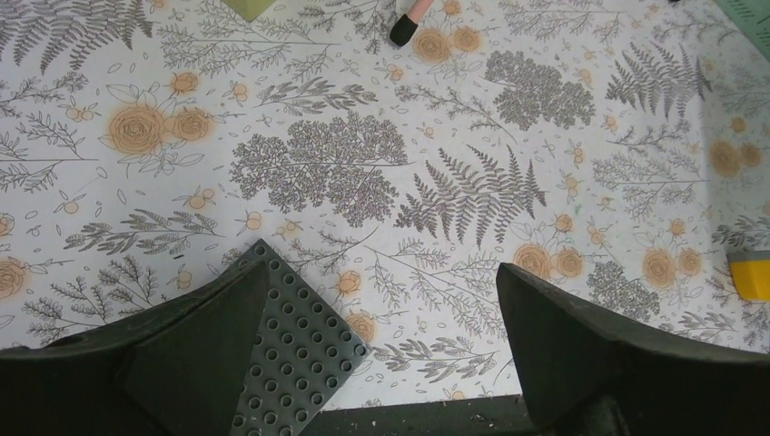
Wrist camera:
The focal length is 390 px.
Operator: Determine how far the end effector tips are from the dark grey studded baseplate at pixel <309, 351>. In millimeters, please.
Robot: 183 millimeters
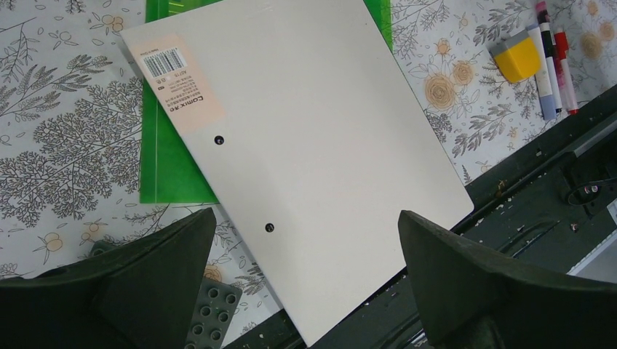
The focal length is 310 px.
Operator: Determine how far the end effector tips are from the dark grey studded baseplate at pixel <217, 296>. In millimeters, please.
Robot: 162 millimeters
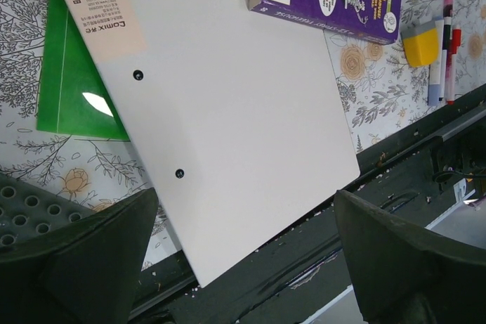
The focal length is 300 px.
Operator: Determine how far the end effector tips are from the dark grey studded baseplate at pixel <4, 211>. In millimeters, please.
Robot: 190 millimeters
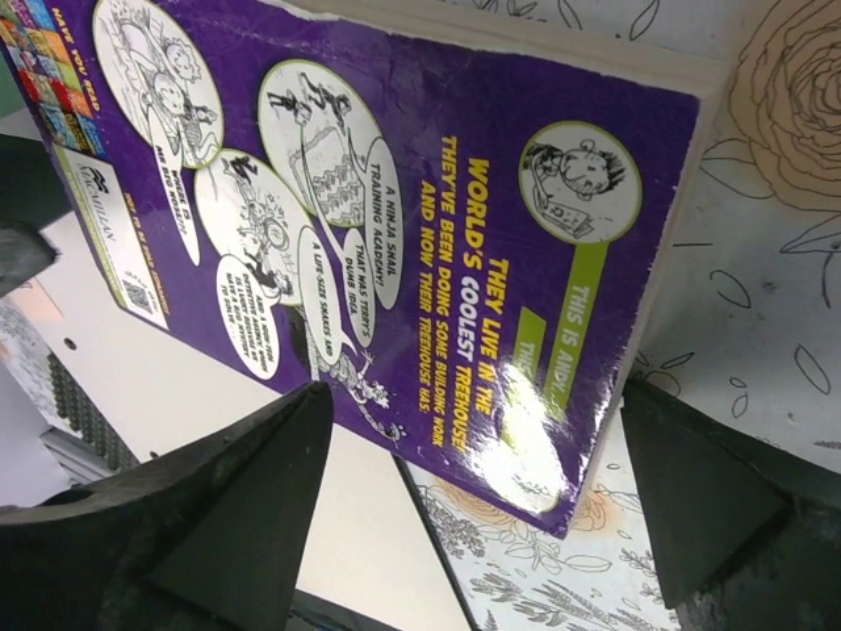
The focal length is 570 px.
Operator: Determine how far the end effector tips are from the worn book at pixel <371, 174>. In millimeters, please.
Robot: 61 millimeters
